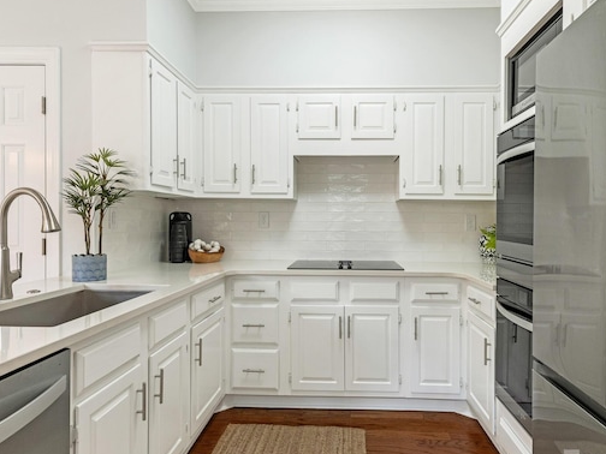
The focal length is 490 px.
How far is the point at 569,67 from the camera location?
1.00 m

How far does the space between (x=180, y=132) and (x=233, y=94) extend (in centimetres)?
58

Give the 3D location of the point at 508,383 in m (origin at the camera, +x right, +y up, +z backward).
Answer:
(0.79, -0.60, -1.86)

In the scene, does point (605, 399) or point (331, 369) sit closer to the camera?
point (605, 399)

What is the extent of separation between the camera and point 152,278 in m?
2.63

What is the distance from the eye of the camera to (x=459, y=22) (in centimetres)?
356

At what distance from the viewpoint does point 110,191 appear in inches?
102

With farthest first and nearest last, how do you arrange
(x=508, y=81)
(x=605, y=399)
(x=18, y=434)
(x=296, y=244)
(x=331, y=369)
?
1. (x=296, y=244)
2. (x=331, y=369)
3. (x=508, y=81)
4. (x=18, y=434)
5. (x=605, y=399)

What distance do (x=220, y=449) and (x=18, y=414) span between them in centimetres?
172

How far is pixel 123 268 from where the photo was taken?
119 inches

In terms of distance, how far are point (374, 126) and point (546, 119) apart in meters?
2.43

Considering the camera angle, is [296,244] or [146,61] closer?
[146,61]

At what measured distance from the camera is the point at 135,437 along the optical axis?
1797mm

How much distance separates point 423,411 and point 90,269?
227cm

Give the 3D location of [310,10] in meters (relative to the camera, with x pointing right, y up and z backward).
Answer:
(0.06, 1.60, -3.61)

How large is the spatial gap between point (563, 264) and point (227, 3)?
130 inches

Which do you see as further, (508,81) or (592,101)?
(508,81)

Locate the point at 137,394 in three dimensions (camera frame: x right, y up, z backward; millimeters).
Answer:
(-624, -633, -1829)

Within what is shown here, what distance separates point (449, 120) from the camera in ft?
11.4

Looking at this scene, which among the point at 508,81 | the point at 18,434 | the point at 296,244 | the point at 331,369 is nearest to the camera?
the point at 18,434

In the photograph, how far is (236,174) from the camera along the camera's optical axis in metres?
3.57

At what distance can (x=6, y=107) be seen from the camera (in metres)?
2.64

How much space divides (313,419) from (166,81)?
2.30 metres
